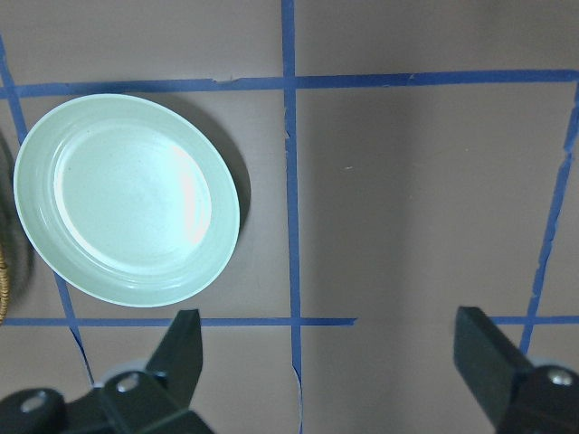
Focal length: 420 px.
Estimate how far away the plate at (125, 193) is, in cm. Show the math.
Real size ≈ 19.5 cm
Edges: (35, 124), (217, 275)
Size in pixels = √((217 − 35)² + (275 − 124)²) = 236 px
Distance = focal length × real size / size in pixels = 420 × 19.5 / 236 = 34.7 cm
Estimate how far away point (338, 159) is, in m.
0.369
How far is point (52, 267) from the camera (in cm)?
39.1
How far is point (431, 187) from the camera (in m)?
0.376
